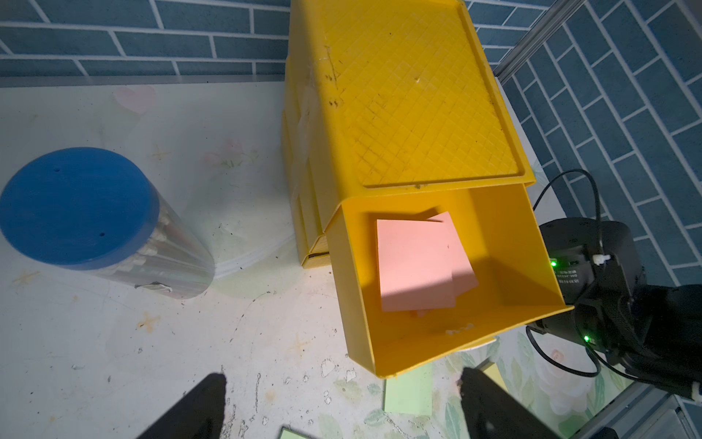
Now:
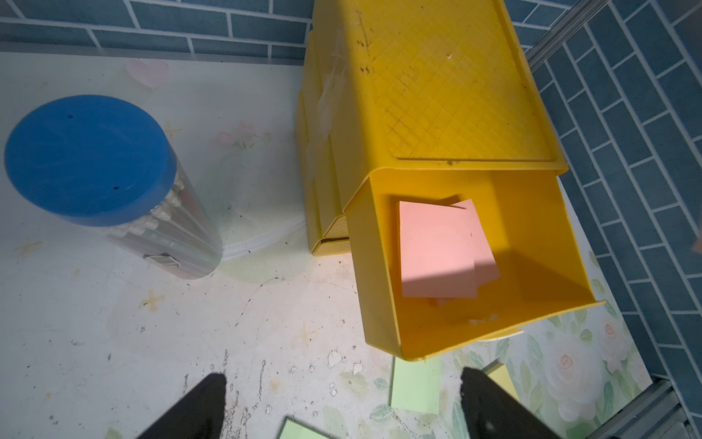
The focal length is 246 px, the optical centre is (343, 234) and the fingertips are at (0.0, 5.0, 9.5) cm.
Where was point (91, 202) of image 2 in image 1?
[79, 249]
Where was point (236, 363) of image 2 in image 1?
[232, 377]
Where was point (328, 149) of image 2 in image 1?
[308, 171]
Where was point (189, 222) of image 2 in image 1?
[177, 251]
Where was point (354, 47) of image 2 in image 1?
[322, 82]
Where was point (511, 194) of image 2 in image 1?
[487, 205]
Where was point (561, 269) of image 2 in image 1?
[533, 275]
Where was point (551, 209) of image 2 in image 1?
[523, 218]
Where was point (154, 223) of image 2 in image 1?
[141, 260]
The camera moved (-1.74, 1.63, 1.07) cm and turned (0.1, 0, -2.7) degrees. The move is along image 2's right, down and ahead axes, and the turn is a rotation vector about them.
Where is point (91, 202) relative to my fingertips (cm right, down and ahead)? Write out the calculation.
Match in image 1: (79, 249)
Lens distortion: small, but non-square pixels can throw off triangulation
Depth by eye ≈ 12.2 cm
Right of the camera = (x - centre x) * depth / focal length = (91 - 343) * 12.2 / 246 = -12.5 cm
Down from the camera = (y - centre y) * depth / focal length = (202 - 234) * 12.2 / 246 = -1.6 cm
Offset = (right, down, depth) - fingertips = (-12.5, -1.6, 12.2) - (0.0, 5.0, 9.5) = (-12.5, -6.6, 2.7) cm
Between the fingers? no
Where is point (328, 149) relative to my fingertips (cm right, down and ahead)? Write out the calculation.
Match in image 1: (308, 171)
Lens distortion: small
Corrected for the turn = (308, 171) rotated by (-0.1, 0, 2.7) degrees = (311, 170)
Parallax in y = 170 - 149 = 21 px
Pixels from centre = 170 - 234 = -64 px
Depth = (focal length * move down - pixels from centre * move ahead) / parallax = (246 * 1.63 - (-64) * 1.07) / 21 = (400.98 - (-68.48)) / 21 = 469.46 / 21 = 22.4 cm
Right of the camera ≈ -1.3 cm
Down from the camera ≈ -7.3 cm
Offset = (right, down, depth) - fingertips = (-1.3, -7.3, 22.4) - (0.0, 5.0, 9.5) = (-1.3, -12.3, 12.9) cm
Between the fingers? no
